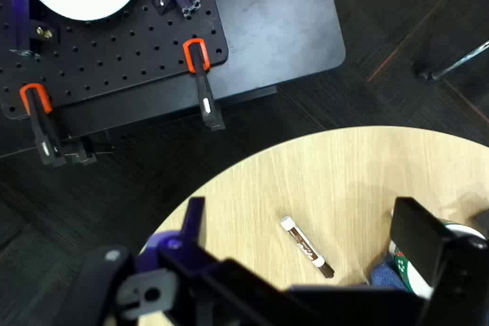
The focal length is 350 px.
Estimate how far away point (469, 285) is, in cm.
8.8
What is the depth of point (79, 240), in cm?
128.1
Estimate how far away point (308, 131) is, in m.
1.290
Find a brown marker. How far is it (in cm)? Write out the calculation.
Position in the image: (288, 224)
Edge pixels: (283, 218), (332, 277)
Size in the image = sqrt((332 - 283)**2 + (277 - 218)**2) = 77 px
True size ~ 12.5 cm
Depth = focal length * true size / size in the image = 350 * 12.5 / 77 = 56.8 cm
